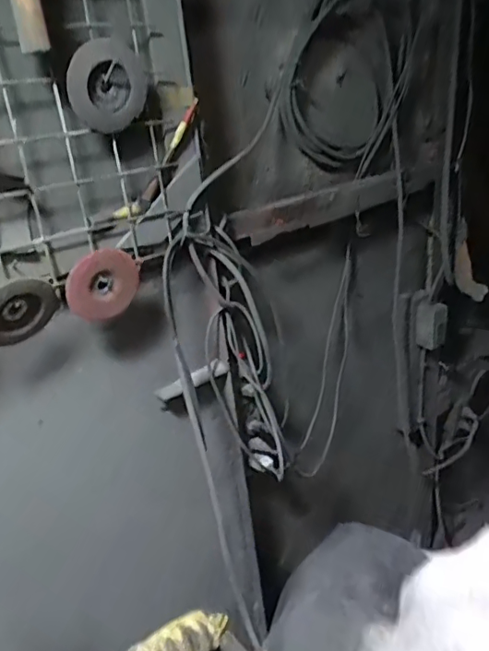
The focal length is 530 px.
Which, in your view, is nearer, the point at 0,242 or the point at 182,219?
the point at 0,242

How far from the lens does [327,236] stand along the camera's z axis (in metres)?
0.954

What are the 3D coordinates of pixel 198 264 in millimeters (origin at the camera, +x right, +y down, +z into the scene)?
(-61, -82, 713)

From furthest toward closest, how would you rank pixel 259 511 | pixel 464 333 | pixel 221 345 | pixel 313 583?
pixel 464 333 > pixel 259 511 > pixel 313 583 > pixel 221 345

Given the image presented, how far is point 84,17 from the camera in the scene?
56.8 centimetres

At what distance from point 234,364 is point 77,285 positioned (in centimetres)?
29.9

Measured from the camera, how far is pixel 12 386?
0.679m

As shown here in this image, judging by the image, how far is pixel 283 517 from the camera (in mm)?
1181

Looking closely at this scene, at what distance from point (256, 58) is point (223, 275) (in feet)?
1.094

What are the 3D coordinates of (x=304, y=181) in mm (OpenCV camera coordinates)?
(105, -252, 925)

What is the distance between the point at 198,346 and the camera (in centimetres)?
79.5

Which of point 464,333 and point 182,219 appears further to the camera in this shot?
point 464,333

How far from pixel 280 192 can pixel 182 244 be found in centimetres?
27.9

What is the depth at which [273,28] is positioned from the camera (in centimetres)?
76.2

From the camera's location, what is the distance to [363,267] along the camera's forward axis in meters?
1.059

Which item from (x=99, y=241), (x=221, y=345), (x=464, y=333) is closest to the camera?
(x=99, y=241)

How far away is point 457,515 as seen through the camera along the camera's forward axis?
1458 millimetres

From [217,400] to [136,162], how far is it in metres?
0.370

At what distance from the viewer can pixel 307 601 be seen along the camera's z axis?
98.1 centimetres

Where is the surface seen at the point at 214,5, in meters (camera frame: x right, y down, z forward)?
(-0.042, -0.443, 0.734)

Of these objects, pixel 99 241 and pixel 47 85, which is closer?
pixel 47 85

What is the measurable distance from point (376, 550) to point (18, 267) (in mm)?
864

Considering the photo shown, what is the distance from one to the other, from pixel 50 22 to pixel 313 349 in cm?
69.7
